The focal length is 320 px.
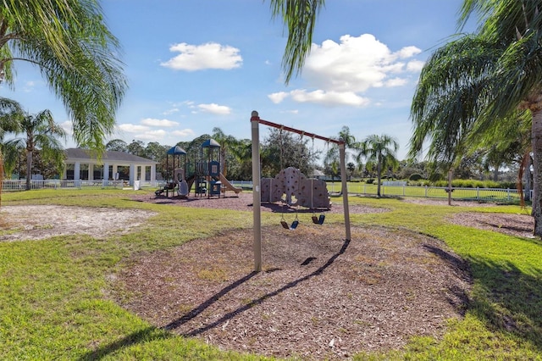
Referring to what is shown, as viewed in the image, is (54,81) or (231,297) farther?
(54,81)

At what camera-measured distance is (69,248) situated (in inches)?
220

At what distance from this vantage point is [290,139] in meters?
33.8

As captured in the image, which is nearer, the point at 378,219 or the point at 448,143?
the point at 448,143

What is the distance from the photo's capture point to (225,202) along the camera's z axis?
1560 cm

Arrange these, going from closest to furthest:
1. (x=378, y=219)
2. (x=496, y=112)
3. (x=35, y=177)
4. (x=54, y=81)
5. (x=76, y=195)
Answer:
1. (x=496, y=112)
2. (x=54, y=81)
3. (x=378, y=219)
4. (x=76, y=195)
5. (x=35, y=177)

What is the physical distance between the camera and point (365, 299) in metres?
3.90

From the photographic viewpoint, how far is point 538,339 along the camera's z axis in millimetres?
3119

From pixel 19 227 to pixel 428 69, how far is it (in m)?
11.0

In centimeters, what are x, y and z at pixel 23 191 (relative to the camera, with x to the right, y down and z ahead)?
(-1689, 72, 2158)

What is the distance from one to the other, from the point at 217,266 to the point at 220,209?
735cm

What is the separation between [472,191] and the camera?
982 inches

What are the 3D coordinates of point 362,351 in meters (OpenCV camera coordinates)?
(0.81, 1.51, 2.80)

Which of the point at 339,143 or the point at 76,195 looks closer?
the point at 339,143

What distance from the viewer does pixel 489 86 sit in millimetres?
6297

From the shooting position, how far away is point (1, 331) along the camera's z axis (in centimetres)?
290

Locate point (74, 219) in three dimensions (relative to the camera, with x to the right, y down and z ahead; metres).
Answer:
(-5.42, 1.09, 8.75)

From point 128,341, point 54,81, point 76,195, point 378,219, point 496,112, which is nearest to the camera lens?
point 128,341

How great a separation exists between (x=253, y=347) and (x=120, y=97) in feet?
22.4

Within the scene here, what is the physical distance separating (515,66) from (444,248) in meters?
3.67

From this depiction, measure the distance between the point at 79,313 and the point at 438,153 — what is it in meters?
7.45

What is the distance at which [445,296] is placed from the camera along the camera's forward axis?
411cm

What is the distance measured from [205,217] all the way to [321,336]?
6.93 metres
